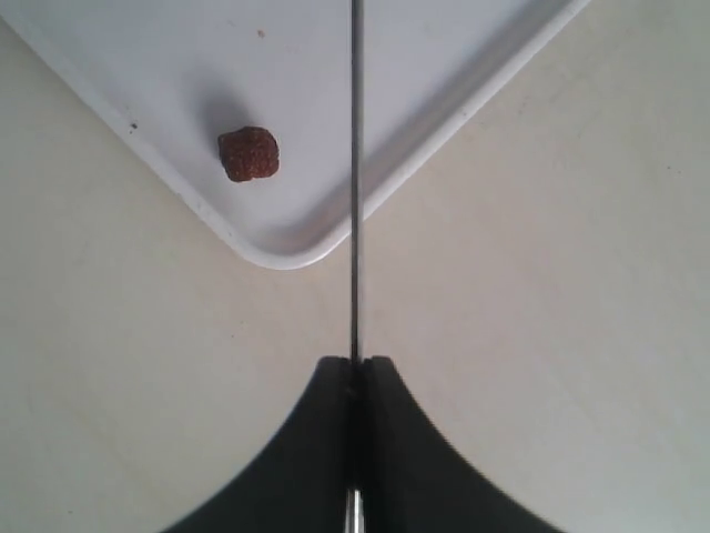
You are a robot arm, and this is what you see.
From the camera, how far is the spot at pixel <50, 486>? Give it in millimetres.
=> Depth: 238 mm.
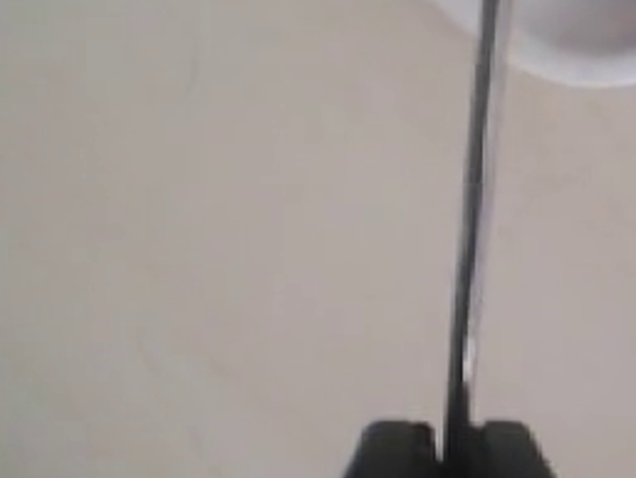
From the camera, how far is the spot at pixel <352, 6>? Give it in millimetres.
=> Depth: 239 mm.
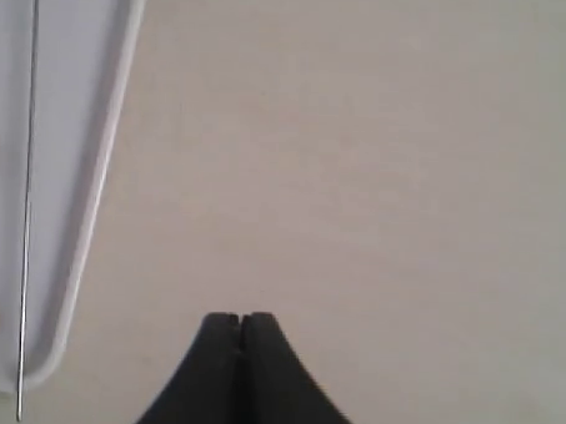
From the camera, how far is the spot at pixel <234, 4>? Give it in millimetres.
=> Depth: 312 mm.
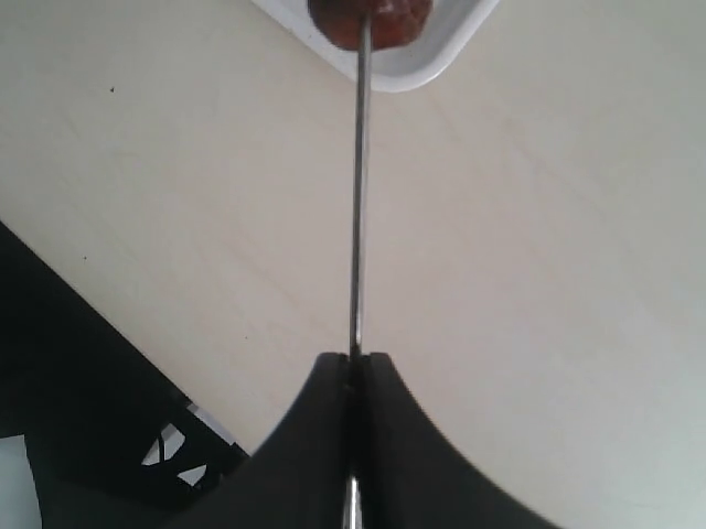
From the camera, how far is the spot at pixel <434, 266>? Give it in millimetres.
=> Depth: 255 mm.
